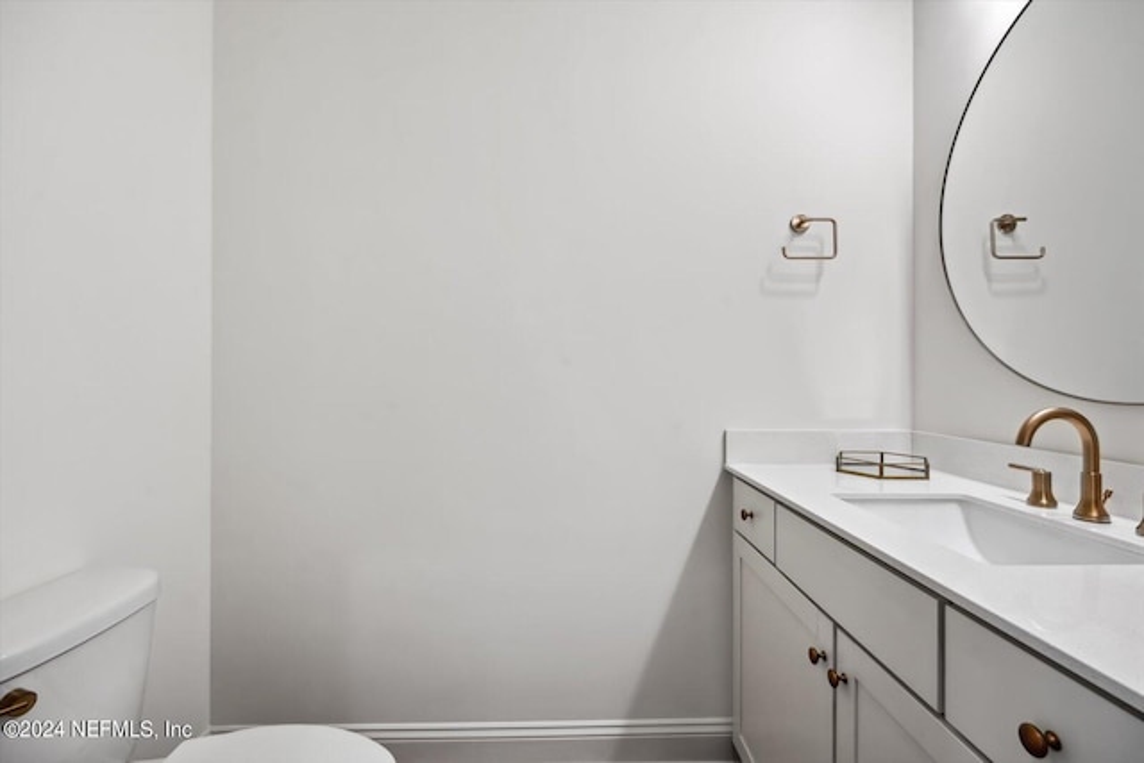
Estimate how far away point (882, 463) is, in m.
1.583
